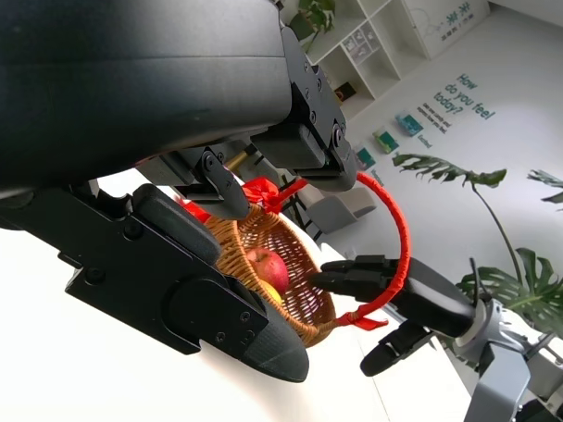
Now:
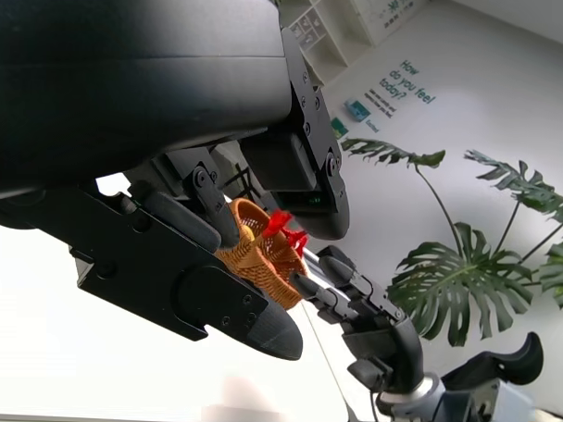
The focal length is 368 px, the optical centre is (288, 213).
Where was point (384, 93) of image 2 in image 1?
[439, 108]
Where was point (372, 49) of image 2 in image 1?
[427, 62]
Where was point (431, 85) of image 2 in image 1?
[490, 100]
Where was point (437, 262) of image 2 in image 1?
[495, 290]
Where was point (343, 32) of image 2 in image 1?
[397, 46]
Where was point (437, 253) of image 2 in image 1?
[495, 279]
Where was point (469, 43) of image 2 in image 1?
[535, 56]
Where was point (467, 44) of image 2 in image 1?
[532, 57]
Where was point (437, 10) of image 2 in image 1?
[500, 22]
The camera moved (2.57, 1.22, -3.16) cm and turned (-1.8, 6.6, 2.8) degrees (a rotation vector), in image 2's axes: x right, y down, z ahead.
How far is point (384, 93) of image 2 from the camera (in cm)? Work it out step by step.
Same point in image 1: (439, 108)
Lens distortion: small
Without the rotation = (439, 108) rotated by (1.8, -6.6, -2.8) degrees = (387, 94)
Disparity in x = 387 − 384 = 3 px, too small to triangulate
Depth by eye ≈ 362.2 cm
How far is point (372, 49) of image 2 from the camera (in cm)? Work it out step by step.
Same point in image 1: (427, 62)
Lens distortion: small
Without the rotation = (427, 62) rotated by (1.8, -6.6, -2.8) degrees = (374, 48)
Disparity in x = 374 − 372 = 2 px, too small to triangulate
Depth by eye ≈ 394.8 cm
